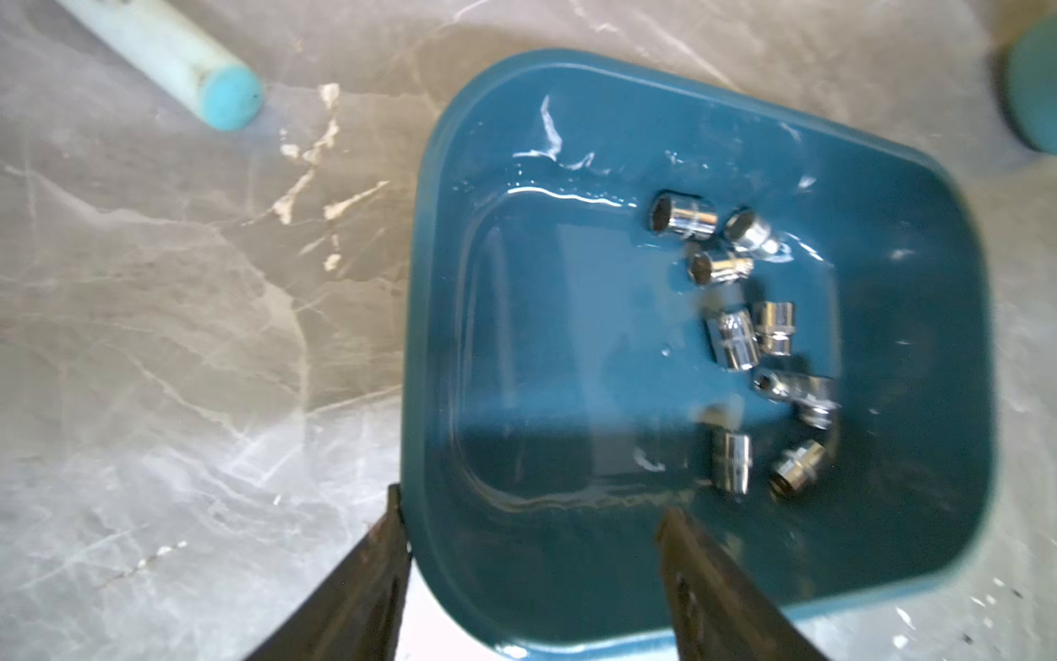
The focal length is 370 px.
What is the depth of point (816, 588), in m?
0.136
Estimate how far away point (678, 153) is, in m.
0.162
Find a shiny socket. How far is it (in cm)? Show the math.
Pixel: (772, 315)
Edge pixels: (755, 328), (795, 328)
Span in pixels = 795 − 755 = 40 px
Actual span ≈ 2.2 cm
Distance from the camera = focal length × actual span / span in pixels = 370 × 2.2 / 40 = 20.4 cm
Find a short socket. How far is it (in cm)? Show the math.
Pixel: (684, 214)
Edge pixels: (652, 210), (718, 223)
Span in pixels = √((718 − 652)² + (223 − 210)²) = 67 px
Actual span ≈ 3.4 cm
Distance from the camera = focal length × actual span / span in pixels = 370 × 3.4 / 67 = 18.8 cm
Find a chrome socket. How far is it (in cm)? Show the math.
Pixel: (717, 267)
Edge pixels: (688, 270), (753, 262)
Span in pixels = √((753 − 688)² + (270 − 262)²) = 65 px
Actual span ≈ 3.6 cm
Distance from the camera = focal length × actual span / span in pixels = 370 × 3.6 / 65 = 20.5 cm
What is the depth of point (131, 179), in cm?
13.8
